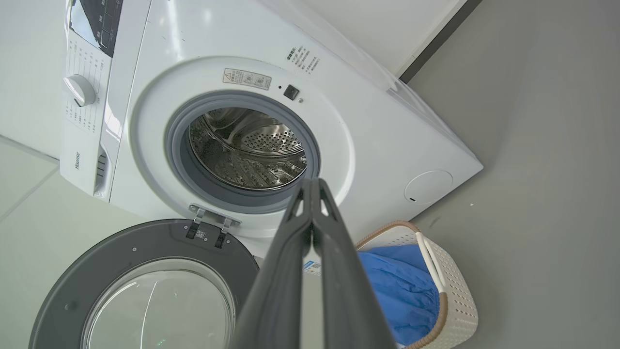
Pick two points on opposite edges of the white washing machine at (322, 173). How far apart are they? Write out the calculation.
Real size ≈ 98.1 cm
Edges: (61, 173), (474, 173)
Apparent size = 474 - 61 = 413 px
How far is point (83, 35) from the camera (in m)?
0.370
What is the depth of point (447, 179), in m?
0.558
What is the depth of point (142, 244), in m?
0.543
